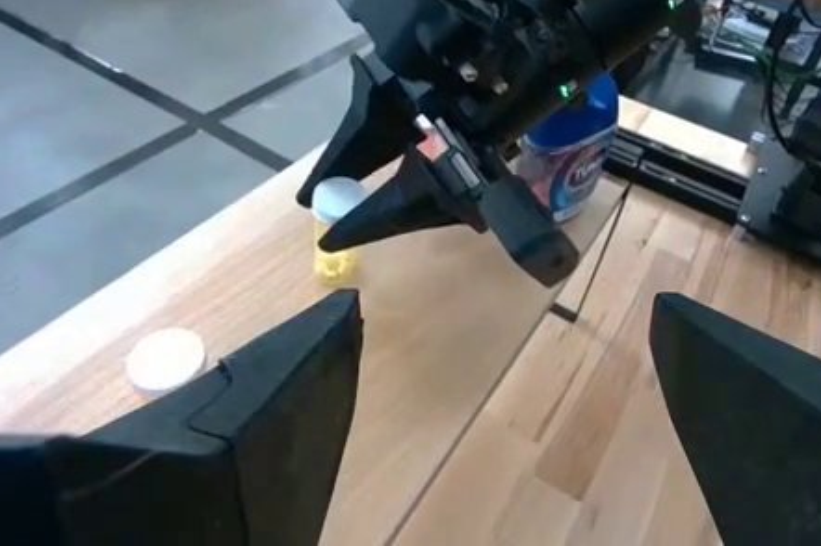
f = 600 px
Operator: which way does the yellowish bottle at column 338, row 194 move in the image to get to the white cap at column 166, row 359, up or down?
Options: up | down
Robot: down
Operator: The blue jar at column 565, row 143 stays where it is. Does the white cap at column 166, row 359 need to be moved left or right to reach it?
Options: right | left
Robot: right
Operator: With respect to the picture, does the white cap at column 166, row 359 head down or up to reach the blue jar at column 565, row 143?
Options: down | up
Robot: up
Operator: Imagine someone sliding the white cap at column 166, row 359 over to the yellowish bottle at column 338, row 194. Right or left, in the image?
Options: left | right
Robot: right
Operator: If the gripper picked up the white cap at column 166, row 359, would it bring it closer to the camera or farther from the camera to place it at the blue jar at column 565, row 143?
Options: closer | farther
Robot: farther
